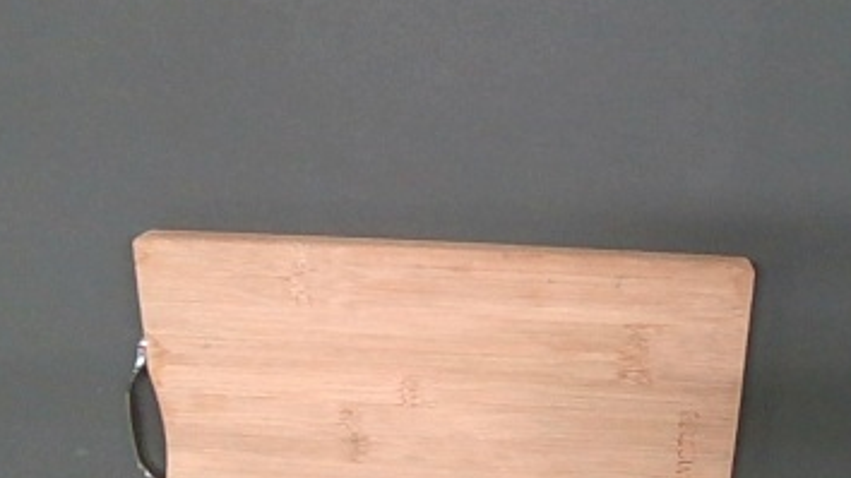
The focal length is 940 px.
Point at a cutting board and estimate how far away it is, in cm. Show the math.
Position in the image: (429, 433)
Endpoints: (162, 420), (731, 450)
Size in the image = √((731 - 162)² + (450 - 420)²) = 570 px
Actual size ≈ 32.4 cm
Distance = focal length × actual size / size in the image = 940 × 32.4 / 570 = 53.4 cm
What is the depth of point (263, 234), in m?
0.50
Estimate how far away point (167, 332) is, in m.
0.52
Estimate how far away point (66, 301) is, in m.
0.53
